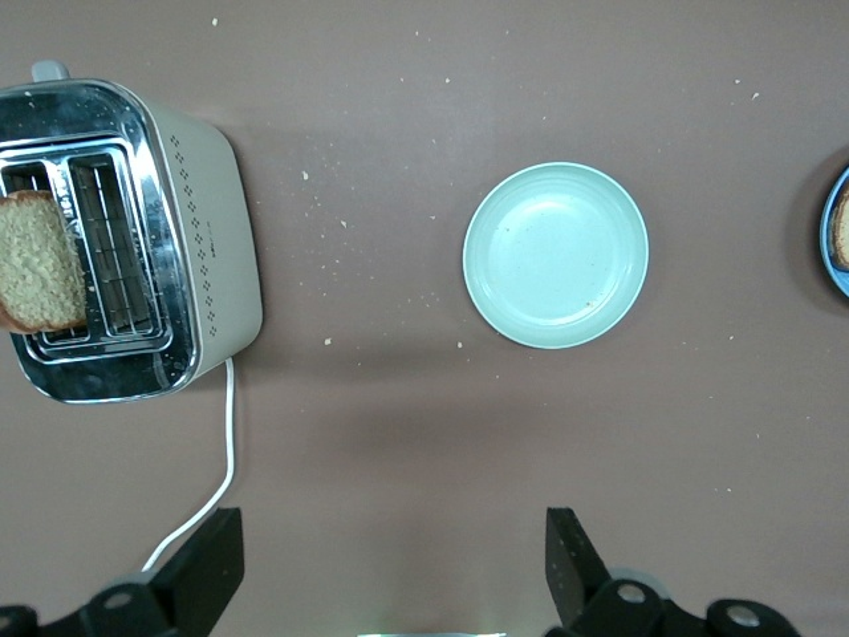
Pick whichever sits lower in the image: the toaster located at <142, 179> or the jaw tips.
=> The jaw tips are lower in the image.
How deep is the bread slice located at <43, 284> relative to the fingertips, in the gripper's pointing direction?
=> About 23.1 cm along the axis.
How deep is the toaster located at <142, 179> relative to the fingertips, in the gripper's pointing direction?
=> About 23.3 cm along the axis.
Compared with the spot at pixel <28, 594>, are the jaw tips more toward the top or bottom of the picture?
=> The jaw tips are closer to the top edge than the spot at pixel <28, 594>.
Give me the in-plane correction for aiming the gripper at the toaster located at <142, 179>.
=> Shift 20.5 cm left and 15.1 cm up.
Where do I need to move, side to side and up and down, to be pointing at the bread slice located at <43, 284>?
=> 28.4 cm left and 7.2 cm up, roughly.
